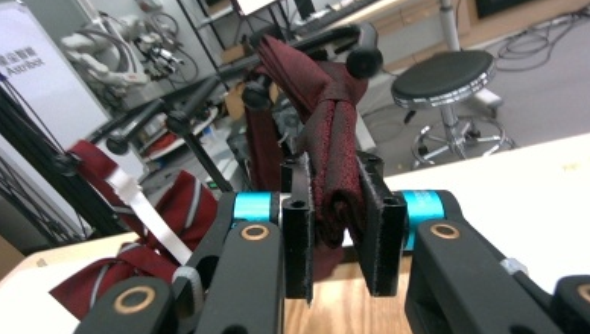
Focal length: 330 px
In this photo, of the spot at (423, 152) and the tray at (353, 322), the one closer to the camera is the tray at (353, 322).
The spot at (344, 9) is at a depth of 134 cm.
Measured from the camera, the spot at (222, 163) is 189 cm away.
Given the spot at (148, 25) and the spot at (28, 107), the farther one from the lens is the spot at (148, 25).
The camera is separated from the spot at (123, 91) by 260 cm.
Along the camera's viewing axis, the spot at (64, 187) is 125 cm out.
The segment joining the tray at (353, 322) and the spot at (148, 25) has a length of 328 cm.
